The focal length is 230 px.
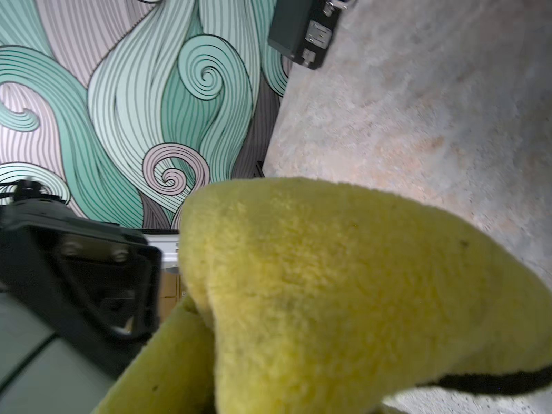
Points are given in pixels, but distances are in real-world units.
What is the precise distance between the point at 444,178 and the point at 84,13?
67.7 cm

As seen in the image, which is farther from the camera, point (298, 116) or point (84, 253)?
point (298, 116)

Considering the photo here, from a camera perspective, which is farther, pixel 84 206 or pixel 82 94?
pixel 84 206

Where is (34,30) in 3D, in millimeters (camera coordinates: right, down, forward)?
(-459, -313, 463)

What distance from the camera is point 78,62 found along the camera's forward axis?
1.660ft

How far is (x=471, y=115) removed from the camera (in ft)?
0.682

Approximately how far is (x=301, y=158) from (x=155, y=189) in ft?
1.551

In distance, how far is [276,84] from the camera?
644mm

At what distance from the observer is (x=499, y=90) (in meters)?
0.190

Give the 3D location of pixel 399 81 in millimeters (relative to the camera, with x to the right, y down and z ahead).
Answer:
(155, -146, 283)

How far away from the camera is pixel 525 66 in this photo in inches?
6.88

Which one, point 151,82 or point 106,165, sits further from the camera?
point 106,165

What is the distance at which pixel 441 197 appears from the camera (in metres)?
0.228

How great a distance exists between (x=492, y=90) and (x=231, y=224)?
26.2 centimetres

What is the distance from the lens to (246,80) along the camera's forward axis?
619 millimetres

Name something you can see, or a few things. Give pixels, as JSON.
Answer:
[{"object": "yellow cloth", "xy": [344, 286]}]

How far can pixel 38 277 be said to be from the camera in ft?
0.304

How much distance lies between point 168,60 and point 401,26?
0.496m
